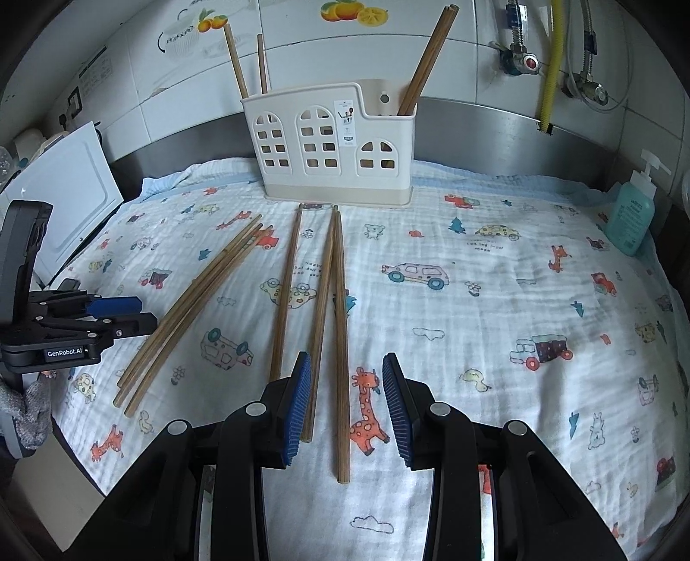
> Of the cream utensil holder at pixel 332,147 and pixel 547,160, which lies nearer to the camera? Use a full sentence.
When the cream utensil holder at pixel 332,147 and pixel 547,160 are compared by distance to the camera, the closer is the cream utensil holder at pixel 332,147.
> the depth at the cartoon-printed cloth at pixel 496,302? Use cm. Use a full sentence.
The z-distance from the camera to the cartoon-printed cloth at pixel 496,302 is 18.4 centimetres.
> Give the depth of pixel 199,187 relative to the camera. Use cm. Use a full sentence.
Relative to the camera, pixel 199,187 sits at a depth of 40.3 centimetres.
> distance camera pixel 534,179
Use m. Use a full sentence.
In this image, the depth of pixel 534,179 is roughly 0.326 metres.
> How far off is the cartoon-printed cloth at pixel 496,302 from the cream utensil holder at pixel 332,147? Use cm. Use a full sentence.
In the real scene, the cream utensil holder at pixel 332,147 and the cartoon-printed cloth at pixel 496,302 are separated by 21.7 centimetres, point to point.
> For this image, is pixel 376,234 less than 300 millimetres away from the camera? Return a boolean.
True
